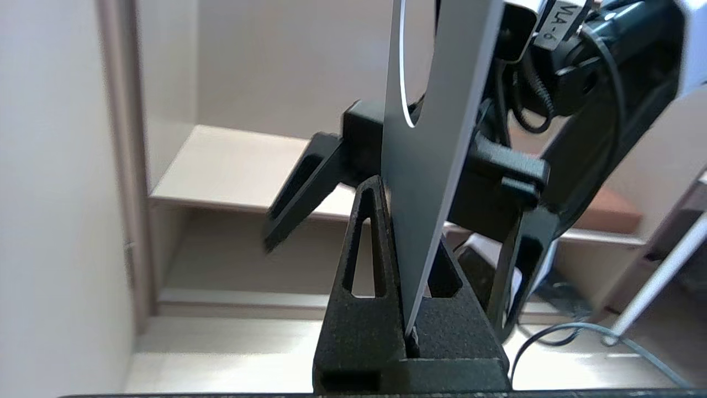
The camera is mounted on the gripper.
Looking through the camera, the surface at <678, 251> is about 1139 mm away.
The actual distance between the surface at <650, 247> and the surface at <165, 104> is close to 1555 mm.
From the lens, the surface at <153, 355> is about 910 mm away.
